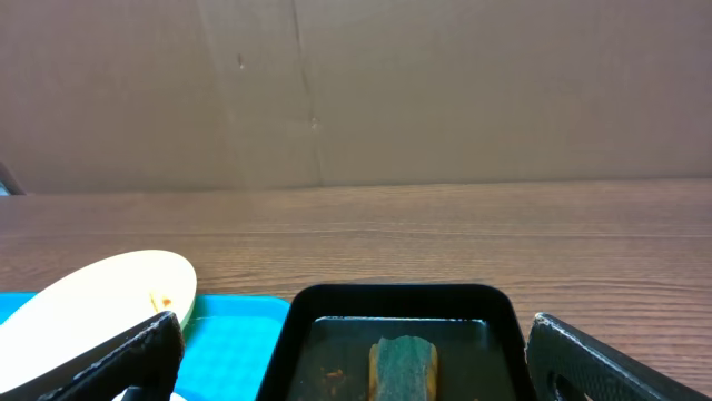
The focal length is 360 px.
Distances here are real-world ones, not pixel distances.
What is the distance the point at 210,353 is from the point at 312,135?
1.284 ft

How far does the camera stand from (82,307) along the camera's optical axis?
1.253 ft

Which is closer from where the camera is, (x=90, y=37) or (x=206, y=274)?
(x=206, y=274)

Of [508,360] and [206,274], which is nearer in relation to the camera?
[508,360]

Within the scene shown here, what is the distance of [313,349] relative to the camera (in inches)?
12.56

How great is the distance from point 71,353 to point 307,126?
1.414 feet

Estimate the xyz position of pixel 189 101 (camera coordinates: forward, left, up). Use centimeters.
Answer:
(62.4, 28.4, 16.9)

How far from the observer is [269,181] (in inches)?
26.63

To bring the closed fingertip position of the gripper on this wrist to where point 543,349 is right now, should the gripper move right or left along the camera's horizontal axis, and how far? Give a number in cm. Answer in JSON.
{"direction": "right", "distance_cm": 4.7}

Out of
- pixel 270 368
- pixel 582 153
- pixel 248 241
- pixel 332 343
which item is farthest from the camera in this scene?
pixel 582 153

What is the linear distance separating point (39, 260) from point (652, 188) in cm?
91.7

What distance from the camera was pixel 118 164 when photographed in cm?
71.9

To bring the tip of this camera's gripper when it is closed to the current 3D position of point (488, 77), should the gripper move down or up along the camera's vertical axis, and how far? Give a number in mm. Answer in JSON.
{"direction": "up", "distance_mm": 218}

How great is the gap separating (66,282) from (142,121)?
36.3 centimetres

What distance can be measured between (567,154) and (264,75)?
1.670ft

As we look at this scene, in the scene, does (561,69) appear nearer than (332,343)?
No

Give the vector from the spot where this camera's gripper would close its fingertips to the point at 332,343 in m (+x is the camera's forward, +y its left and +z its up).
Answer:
(0.228, 0.018, -0.094)

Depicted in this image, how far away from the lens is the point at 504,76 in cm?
53.9

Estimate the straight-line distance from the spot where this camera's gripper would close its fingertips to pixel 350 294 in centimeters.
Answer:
25.0

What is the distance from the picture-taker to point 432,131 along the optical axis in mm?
594

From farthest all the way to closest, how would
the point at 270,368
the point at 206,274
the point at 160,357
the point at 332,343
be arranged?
1. the point at 206,274
2. the point at 332,343
3. the point at 270,368
4. the point at 160,357

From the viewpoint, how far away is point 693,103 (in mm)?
521

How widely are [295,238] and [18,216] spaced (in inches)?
22.79

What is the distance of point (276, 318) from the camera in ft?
1.17

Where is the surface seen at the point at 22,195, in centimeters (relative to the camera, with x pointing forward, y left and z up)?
(77.9, 71.9, 0.8)

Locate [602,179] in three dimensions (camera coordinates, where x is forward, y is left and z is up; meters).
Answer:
(0.586, -0.409, 0.032)

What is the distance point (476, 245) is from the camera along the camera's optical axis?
450mm
